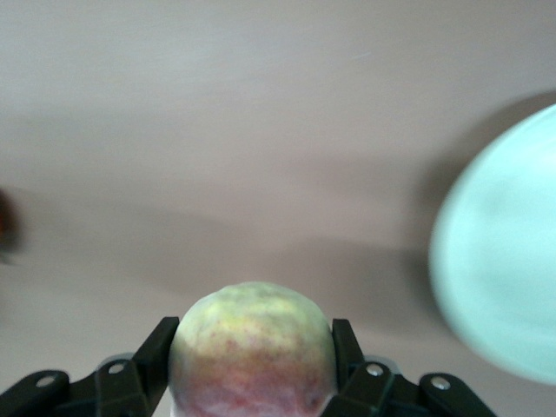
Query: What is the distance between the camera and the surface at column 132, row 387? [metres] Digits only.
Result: 0.101
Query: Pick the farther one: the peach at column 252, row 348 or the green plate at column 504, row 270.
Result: green plate
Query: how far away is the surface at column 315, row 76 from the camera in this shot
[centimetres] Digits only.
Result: 25.9
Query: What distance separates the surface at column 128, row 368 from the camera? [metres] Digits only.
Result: 0.111
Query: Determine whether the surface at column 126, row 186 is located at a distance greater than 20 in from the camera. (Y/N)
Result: N
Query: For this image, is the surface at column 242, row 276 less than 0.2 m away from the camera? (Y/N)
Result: N
